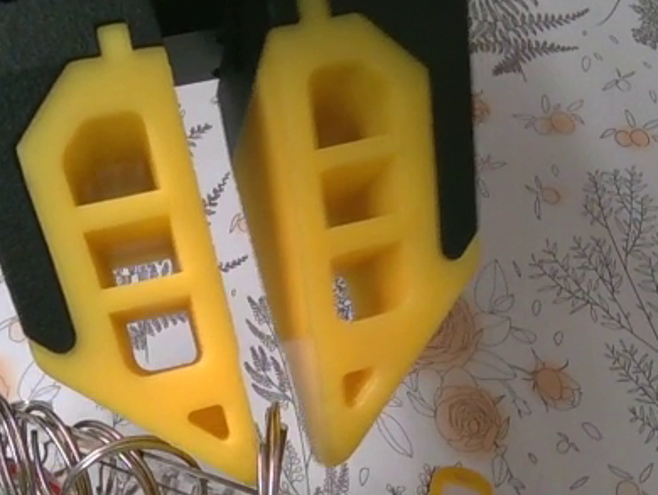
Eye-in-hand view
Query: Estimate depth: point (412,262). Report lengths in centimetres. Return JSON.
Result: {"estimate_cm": 9.5}
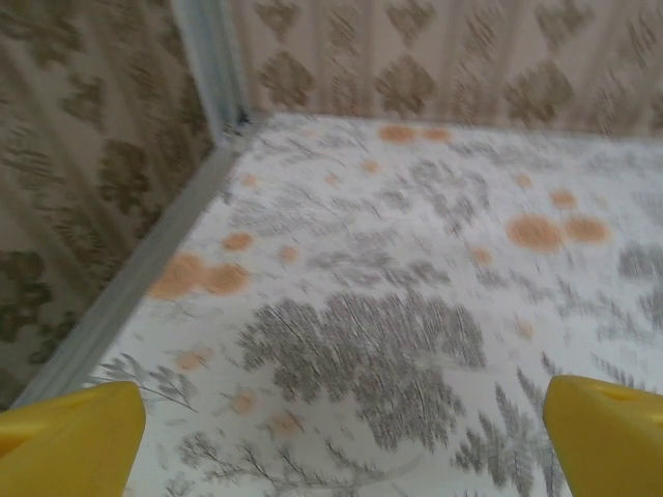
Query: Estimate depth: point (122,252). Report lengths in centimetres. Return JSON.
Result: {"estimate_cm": 38.6}
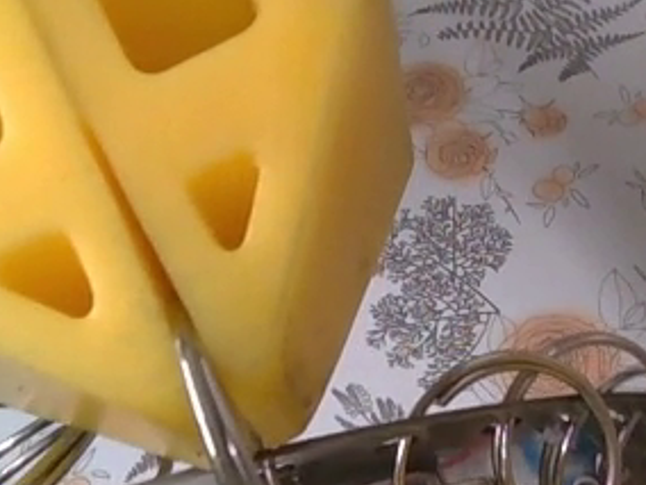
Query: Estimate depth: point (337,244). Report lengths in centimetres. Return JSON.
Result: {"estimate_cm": 6.8}
